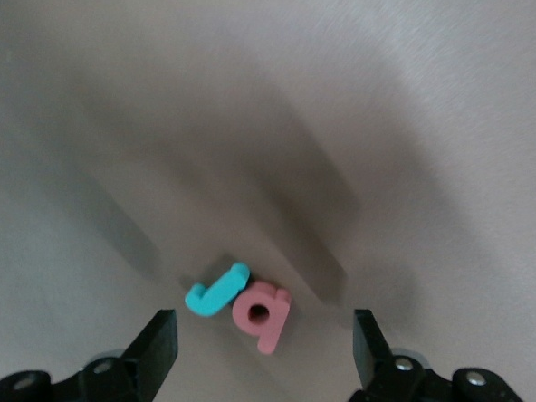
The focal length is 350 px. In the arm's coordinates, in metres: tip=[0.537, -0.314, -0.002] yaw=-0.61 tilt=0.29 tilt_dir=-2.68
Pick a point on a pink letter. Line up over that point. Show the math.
Pink letter: at (261, 309)
Spot straight below the gripper: (265, 321)
Offset right in the picture: about -0.002 m
Offset up in the picture: about 0.005 m
Picture right, in the arm's axes = (cos(yaw), sin(yaw)) = (cos(-0.61), sin(-0.61)) = (0.820, -0.573)
Picture up, in the arm's axes = (-sin(yaw), cos(yaw)) = (0.573, 0.820)
Move = offset right * picture right + offset up * picture up = -0.002 * (0.820, -0.573) + 0.005 * (0.573, 0.820) = (0.001, 0.005) m
Goal = tip + move = (0.537, -0.314) + (0.001, 0.005) = (0.538, -0.309) m
Distance to move = sqrt(0.001^2 + 0.005^2) = 0.005 m
Lined up before the move (within 0.02 m)? 0.005 < 0.02, so yes
